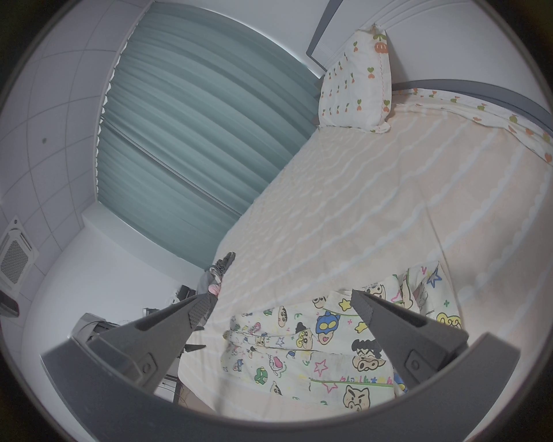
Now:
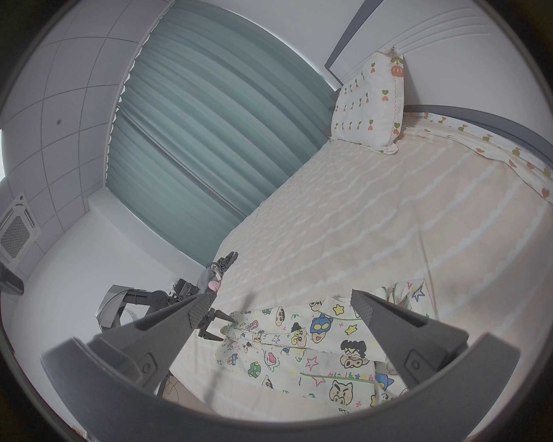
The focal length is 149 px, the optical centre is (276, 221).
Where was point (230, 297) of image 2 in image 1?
[231, 300]
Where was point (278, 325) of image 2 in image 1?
[281, 326]
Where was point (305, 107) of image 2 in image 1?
[290, 98]
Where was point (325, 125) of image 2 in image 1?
[312, 114]
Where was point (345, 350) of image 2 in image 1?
[357, 351]
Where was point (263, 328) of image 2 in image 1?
[266, 331]
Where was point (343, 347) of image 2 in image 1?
[354, 348]
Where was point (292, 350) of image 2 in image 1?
[298, 353]
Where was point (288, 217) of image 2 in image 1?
[282, 210]
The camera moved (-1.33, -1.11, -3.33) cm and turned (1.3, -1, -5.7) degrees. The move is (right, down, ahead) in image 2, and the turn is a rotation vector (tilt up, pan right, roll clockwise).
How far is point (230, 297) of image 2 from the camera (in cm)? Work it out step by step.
Match in image 1: (231, 300)
Lens distortion: too large to triangulate
Depth by eye ≈ 66.3 cm
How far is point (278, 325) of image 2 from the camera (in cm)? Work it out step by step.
Match in image 1: (281, 326)
Lens distortion: too large to triangulate
Depth by eye ≈ 34.6 cm
